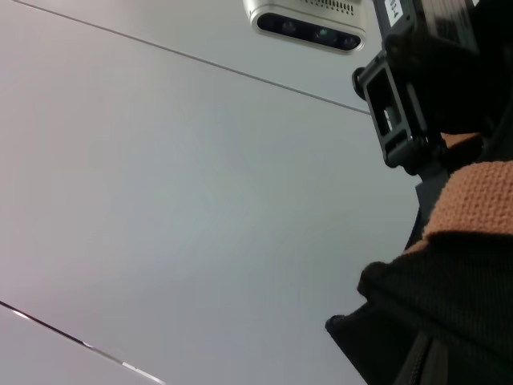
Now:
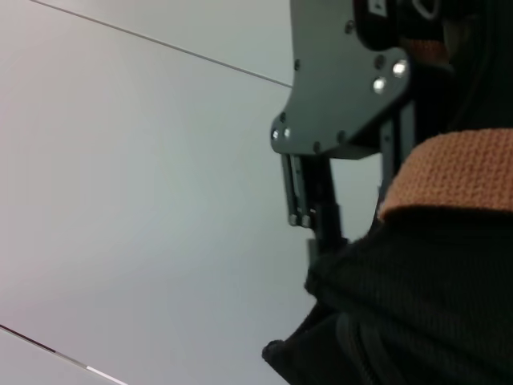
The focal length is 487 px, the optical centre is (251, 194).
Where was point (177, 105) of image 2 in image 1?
[216, 117]
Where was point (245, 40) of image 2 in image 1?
[281, 54]
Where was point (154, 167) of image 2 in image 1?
[194, 176]
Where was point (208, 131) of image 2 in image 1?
[245, 142]
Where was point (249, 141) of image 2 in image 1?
[285, 151]
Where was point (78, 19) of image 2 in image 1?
[122, 37]
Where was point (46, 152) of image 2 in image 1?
[94, 163]
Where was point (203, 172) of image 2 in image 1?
[240, 182]
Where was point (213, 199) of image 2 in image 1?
[251, 207]
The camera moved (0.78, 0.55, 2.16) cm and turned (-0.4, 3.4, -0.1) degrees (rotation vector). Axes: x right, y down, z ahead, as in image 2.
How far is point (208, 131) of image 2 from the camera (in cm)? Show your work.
In image 1: (245, 142)
Lens distortion: small
With the camera's turn undone = (245, 142) rotated by (0.4, -3.4, 0.1) degrees = (216, 138)
Shift in x = 216 − 208 = 8 px, too small to triangulate
Depth by eye ≈ 54.1 cm
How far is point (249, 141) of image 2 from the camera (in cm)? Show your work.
In image 1: (285, 151)
Lens distortion: small
With the camera's turn undone = (285, 151) rotated by (0.4, -3.4, 0.1) degrees = (256, 148)
Shift in x = 256 − 249 = 7 px, too small to triangulate
Depth by eye ≈ 53.6 cm
